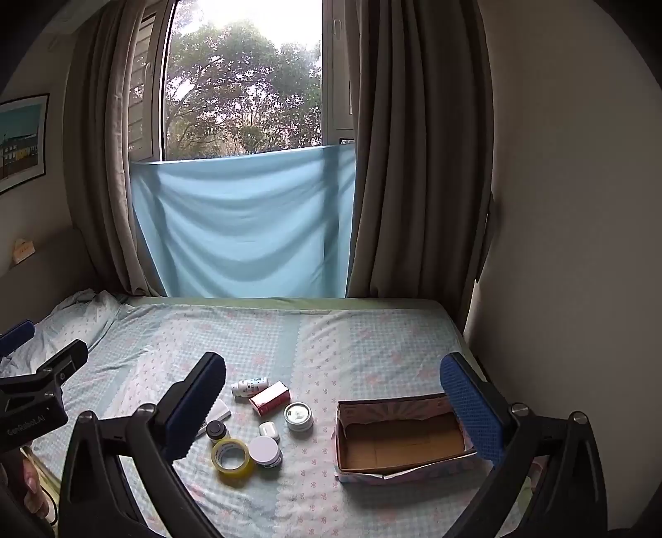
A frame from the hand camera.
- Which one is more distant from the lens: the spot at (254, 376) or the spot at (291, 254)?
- the spot at (291, 254)
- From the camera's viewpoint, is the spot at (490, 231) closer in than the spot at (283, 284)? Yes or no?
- Yes.
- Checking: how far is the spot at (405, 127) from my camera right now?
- The camera is 30.2 in from the spot at (405, 127).
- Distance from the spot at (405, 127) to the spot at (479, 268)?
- Just about 25.0 in.
